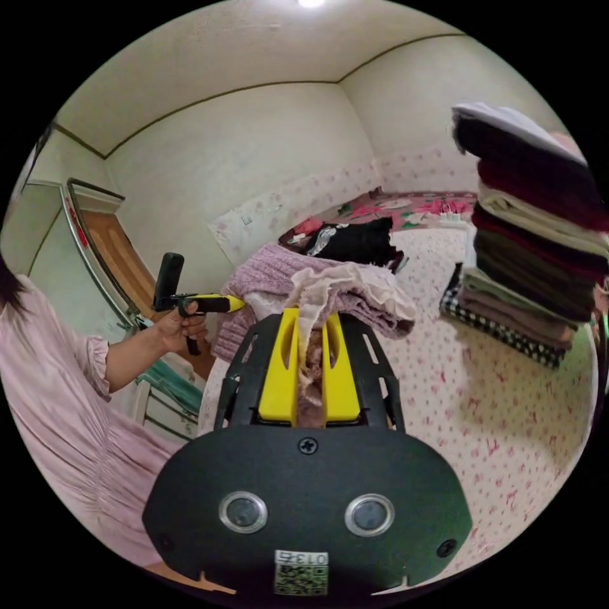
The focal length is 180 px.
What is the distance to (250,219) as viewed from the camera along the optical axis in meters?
1.907

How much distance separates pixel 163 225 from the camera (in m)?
1.451

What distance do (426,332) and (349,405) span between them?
1.591 feet

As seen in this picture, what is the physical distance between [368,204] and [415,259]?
208.6 centimetres

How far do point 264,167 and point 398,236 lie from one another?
1.820 metres

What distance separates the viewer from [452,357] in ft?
1.113

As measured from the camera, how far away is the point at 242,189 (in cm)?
170.8

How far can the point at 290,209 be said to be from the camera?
6.794ft

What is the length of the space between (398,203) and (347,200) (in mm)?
808

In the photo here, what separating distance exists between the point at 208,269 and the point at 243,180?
1.137 m

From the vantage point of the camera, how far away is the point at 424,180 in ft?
6.027

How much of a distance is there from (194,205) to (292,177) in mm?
1227

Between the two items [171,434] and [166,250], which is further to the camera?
[166,250]

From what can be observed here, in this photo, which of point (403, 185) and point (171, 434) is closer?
point (171, 434)

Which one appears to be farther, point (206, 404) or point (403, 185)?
point (403, 185)

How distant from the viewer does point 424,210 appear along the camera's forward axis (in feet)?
4.440

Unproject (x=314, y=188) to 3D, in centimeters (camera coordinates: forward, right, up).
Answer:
(207.4, 12.2, 162.2)

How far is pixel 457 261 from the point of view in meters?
0.560

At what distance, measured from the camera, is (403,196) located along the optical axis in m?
2.048

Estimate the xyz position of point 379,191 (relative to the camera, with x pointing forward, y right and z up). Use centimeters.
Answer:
(242.7, 123.7, 196.4)

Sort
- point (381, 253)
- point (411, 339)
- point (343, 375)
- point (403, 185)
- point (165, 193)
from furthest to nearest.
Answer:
point (403, 185)
point (165, 193)
point (381, 253)
point (411, 339)
point (343, 375)

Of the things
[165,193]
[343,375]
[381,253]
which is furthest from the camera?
[165,193]

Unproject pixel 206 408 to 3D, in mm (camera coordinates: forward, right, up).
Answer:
(524, -355, -353)
